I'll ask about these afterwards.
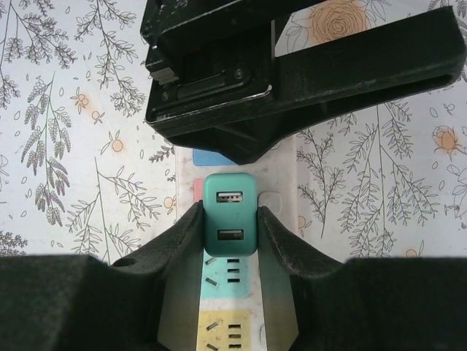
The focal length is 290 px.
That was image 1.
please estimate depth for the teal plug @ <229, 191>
about 13.5 centimeters
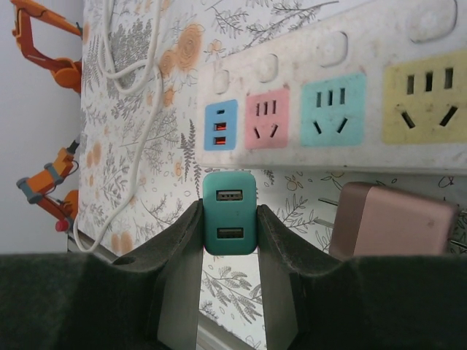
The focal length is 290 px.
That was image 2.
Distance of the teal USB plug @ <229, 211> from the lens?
about 13.5 centimeters
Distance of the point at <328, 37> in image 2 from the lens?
about 14.2 centimeters
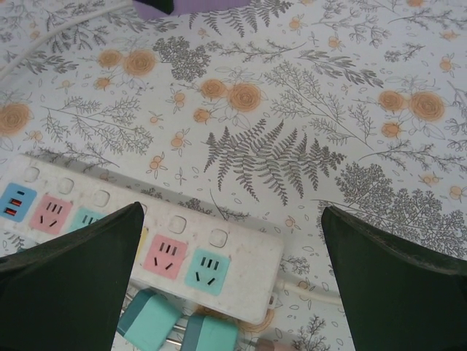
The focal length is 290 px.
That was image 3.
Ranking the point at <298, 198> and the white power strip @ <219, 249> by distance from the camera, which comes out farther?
the point at <298, 198>
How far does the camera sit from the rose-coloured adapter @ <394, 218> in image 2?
about 12.3 centimeters
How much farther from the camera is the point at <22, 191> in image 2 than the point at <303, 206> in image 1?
34.2 centimeters
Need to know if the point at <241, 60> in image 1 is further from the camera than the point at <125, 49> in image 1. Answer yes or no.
no
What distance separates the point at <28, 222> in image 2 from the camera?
about 56.6 centimeters
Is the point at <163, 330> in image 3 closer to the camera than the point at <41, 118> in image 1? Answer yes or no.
no
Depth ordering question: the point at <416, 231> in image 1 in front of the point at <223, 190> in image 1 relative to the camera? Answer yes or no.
no
